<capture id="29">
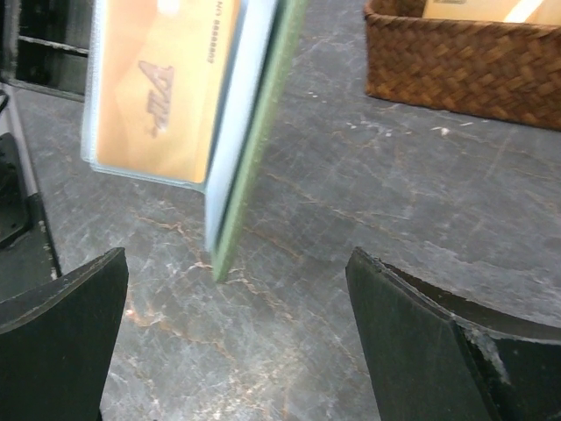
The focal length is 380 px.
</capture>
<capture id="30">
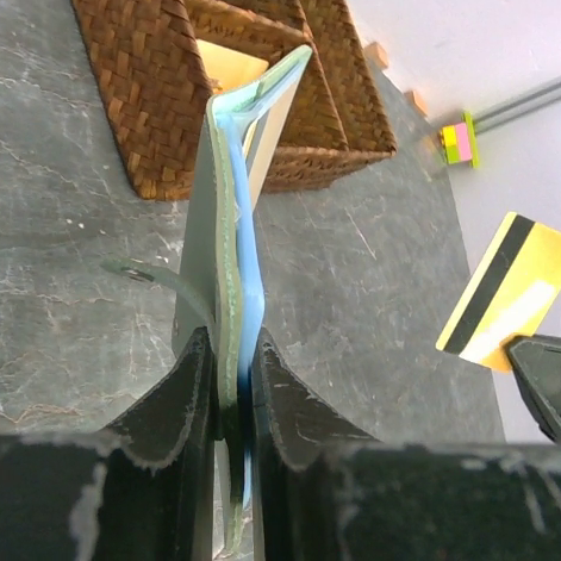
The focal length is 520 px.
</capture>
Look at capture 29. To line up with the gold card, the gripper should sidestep left.
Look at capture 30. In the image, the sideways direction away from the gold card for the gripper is left.
